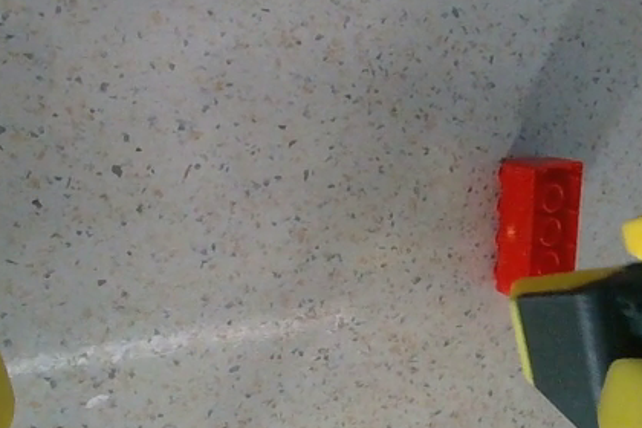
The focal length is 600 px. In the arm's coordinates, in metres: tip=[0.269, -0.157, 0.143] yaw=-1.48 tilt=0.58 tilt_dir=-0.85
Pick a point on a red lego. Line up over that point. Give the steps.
Red lego: at (537, 185)
Going straight down, the gripper lands at: (129, 218)
Offset right in the image ≈ 0.173 m
Offset up in the image ≈ 0.002 m
Image right, in the arm's axes = (cos(yaw), sin(yaw)) = (cos(-1.48), sin(-1.48)) = (0.091, -0.996)
Image up, in the arm's axes = (-sin(yaw), cos(yaw)) = (0.996, 0.091)
Move = offset right · image right + offset up · image up = 0.173 · (0.091, -0.996) + 0.002 · (0.996, 0.091) = (0.018, -0.172) m
New position = tip + move = (0.269, -0.157) + (0.018, -0.172) = (0.287, -0.329) m
Distance to move = √(0.018² + (-0.172)²) = 0.173 m
Lined up before the move (within 0.02 m)? 0.173 ≥ 0.02, so no
